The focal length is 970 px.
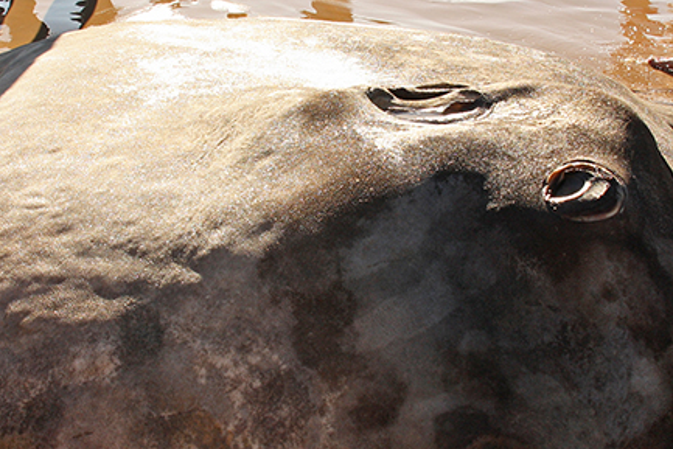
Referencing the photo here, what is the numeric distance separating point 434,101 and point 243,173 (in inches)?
16.2

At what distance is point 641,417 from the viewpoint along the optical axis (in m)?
1.44

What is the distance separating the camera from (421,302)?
4.62 ft

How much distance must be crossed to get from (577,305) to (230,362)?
0.52 metres

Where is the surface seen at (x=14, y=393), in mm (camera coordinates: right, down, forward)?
(-519, 273, 1561)

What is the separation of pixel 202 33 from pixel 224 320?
1143mm

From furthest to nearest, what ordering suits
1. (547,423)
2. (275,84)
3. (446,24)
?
(446,24), (275,84), (547,423)

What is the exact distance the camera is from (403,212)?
57.3 inches

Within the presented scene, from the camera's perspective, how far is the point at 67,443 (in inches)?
59.4

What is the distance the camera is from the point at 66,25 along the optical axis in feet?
13.3

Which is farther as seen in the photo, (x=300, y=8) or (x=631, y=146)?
(x=300, y=8)

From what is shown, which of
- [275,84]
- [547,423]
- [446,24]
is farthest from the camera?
[446,24]

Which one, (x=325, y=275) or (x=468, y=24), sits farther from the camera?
(x=468, y=24)

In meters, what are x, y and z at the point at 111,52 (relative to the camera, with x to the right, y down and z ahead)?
(-0.55, -0.42, 2.34)

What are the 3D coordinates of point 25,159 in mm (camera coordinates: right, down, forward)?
(-610, -128, 1896)

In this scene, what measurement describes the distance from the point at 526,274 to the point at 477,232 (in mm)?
92

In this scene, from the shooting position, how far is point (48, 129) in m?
1.97

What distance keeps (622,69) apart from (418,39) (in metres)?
1.96

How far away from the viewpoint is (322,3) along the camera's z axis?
15.0 feet

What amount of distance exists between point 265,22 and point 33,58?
2.03 ft

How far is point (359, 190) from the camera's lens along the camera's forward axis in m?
1.48

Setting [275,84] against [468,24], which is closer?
[275,84]

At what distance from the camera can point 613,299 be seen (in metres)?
1.45
